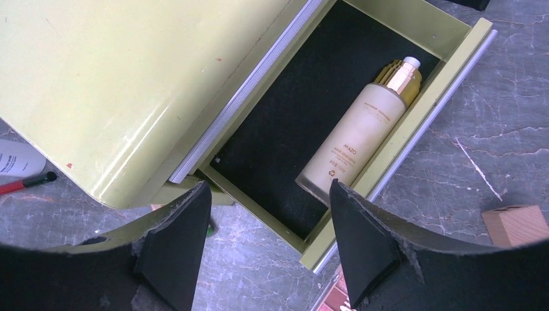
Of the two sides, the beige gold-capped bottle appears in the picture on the right.
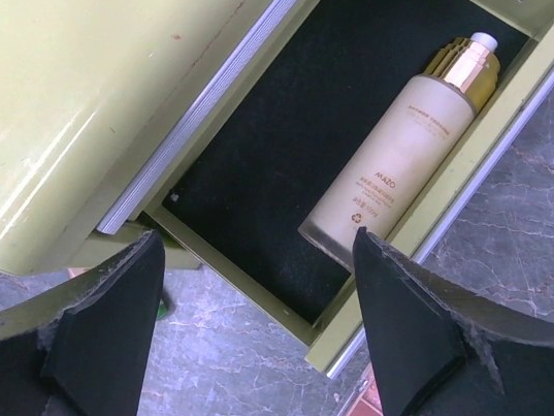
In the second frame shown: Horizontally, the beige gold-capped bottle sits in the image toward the right.
